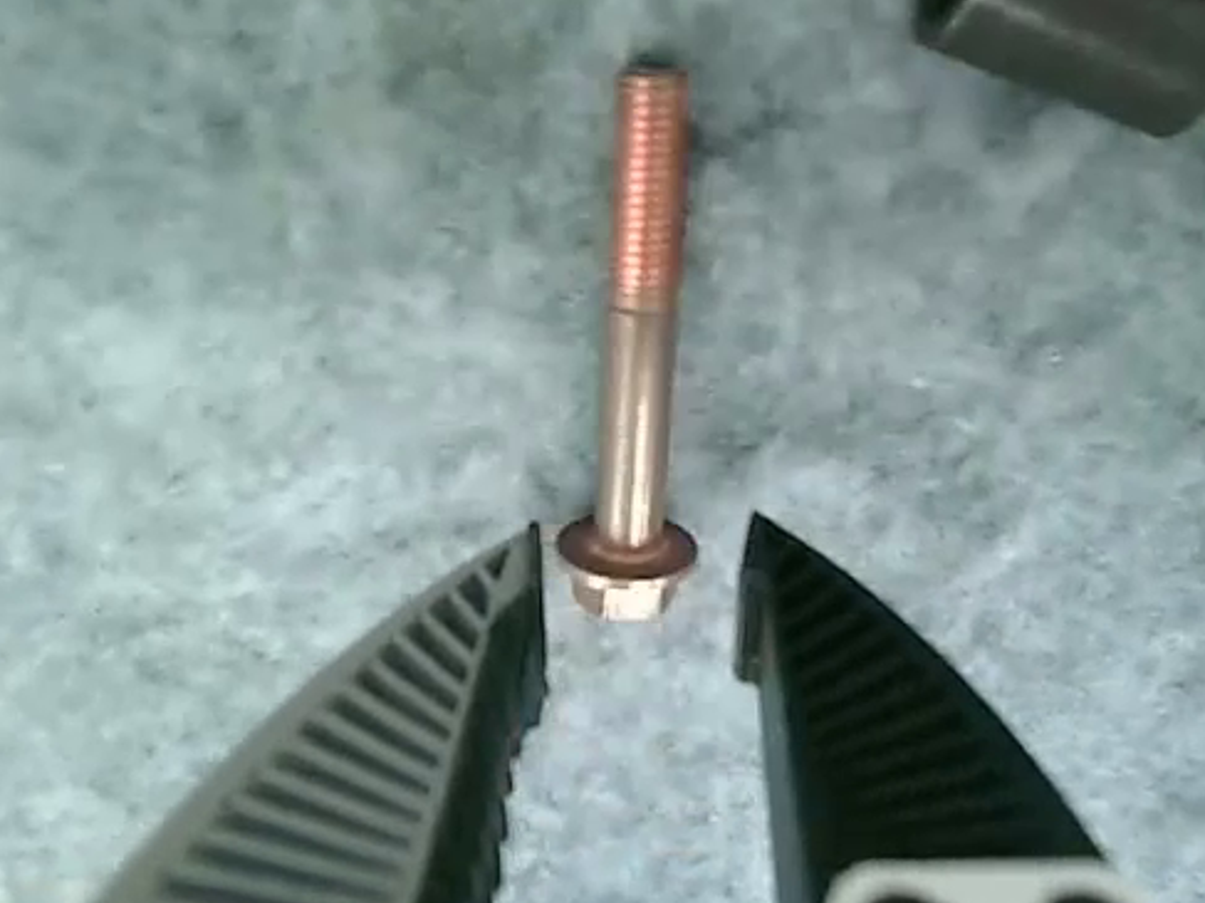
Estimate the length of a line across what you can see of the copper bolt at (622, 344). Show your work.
True size ≈ 7.5 cm
Endpoints: (620, 75), (626, 619)
Size in pixels = √((626 − 620)² + (619 − 75)²) = 544 px
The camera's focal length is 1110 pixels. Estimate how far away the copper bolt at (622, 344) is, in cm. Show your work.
Distance = focal length × true size / size in pixels = 1110 × 7.5 / 544 = 15.3 cm
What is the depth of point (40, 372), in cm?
15.1
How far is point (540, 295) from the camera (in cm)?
15.2
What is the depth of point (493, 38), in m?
0.136
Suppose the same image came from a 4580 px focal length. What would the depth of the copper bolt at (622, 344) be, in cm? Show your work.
Distance = focal length × true size / size in pixels = 4580 × 7.5 / 544 = 63.1 cm
